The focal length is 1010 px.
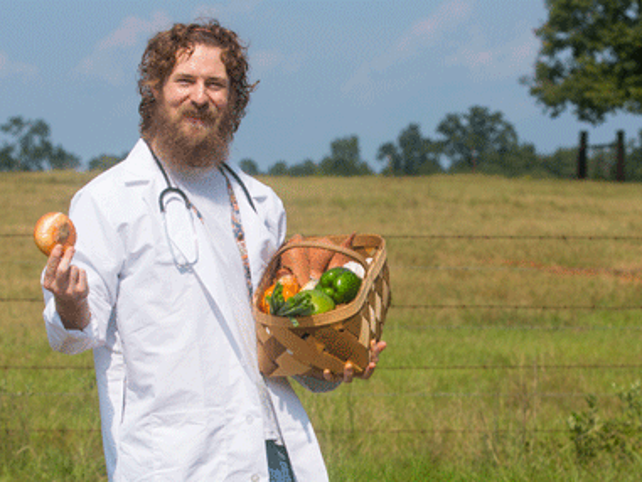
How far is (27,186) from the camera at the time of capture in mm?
33528

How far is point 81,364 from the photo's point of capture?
8.92 meters

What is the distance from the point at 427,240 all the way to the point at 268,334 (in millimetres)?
15997

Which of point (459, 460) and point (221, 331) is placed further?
point (459, 460)

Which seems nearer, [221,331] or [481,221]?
[221,331]

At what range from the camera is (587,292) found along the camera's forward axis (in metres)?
13.5

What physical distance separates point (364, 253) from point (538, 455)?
2.77 m

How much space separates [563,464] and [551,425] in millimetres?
1538

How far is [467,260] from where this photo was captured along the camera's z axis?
16661mm

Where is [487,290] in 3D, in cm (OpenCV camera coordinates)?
(229, 68, 1380)

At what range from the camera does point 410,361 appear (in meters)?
9.38

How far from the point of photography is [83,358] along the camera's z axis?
945 cm

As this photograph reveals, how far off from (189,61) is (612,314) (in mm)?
10501

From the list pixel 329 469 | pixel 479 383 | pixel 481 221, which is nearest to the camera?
pixel 329 469

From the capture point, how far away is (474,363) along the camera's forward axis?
9.40 m

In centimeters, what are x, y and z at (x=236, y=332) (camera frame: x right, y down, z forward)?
(-22, 24, 265)

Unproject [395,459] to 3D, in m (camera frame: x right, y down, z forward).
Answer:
(0.40, 1.19, 5.48)

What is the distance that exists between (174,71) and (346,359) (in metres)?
0.89

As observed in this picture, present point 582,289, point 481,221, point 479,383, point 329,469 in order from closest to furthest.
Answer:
point 329,469, point 479,383, point 582,289, point 481,221

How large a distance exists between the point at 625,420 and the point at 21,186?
98.4 ft

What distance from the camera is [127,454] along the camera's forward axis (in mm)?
2582

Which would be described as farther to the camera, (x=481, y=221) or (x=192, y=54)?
(x=481, y=221)

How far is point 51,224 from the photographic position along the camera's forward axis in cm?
233
